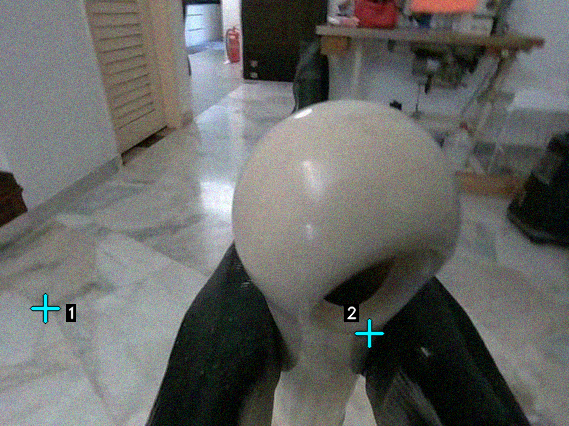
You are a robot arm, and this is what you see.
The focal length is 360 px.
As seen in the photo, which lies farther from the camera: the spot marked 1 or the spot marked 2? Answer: Looking at the spot marked 1 and the spot marked 2, the one further back is the spot marked 1.
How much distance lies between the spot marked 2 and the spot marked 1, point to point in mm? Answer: The Euclidean distance from the spot marked 2 to the spot marked 1 measures 1253 millimetres.
